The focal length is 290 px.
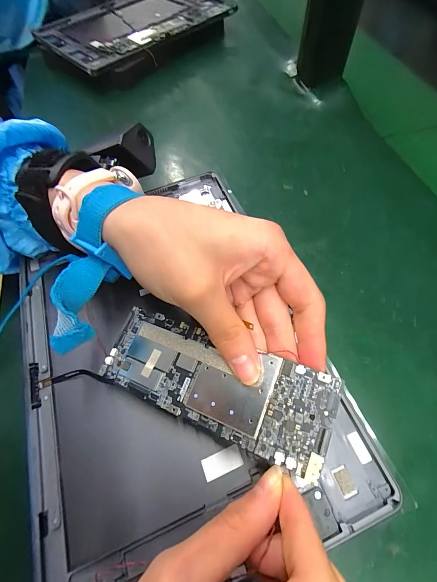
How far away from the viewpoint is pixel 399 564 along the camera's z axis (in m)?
0.151

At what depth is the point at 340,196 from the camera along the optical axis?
0.259 meters

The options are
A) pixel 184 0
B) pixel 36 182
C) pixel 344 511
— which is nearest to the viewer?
pixel 344 511

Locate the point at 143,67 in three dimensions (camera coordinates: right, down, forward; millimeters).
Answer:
(-91, -275, 352)

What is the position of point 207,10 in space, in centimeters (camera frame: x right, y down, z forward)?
(-1.5, -40.9, 40.8)

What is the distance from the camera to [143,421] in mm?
182

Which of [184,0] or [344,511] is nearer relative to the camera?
[344,511]

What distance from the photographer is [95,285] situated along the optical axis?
15.7 cm

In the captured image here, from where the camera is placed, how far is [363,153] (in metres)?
0.276

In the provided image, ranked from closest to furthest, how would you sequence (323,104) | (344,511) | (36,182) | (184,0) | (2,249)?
(344,511) < (36,182) < (2,249) < (323,104) < (184,0)

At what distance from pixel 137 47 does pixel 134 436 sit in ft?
1.414

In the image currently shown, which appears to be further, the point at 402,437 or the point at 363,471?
the point at 402,437

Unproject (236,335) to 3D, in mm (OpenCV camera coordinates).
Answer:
(9, 21, 138)

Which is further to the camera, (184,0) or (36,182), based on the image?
(184,0)

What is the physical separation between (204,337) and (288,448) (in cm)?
6.6

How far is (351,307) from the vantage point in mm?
214

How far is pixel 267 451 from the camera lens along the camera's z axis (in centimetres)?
13.2

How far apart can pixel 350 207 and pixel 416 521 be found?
0.225 metres

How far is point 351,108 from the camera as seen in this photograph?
0.299 metres

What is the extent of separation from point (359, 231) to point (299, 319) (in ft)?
0.479

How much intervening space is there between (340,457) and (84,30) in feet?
1.886

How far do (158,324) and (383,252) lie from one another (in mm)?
188

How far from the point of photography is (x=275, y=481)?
121mm
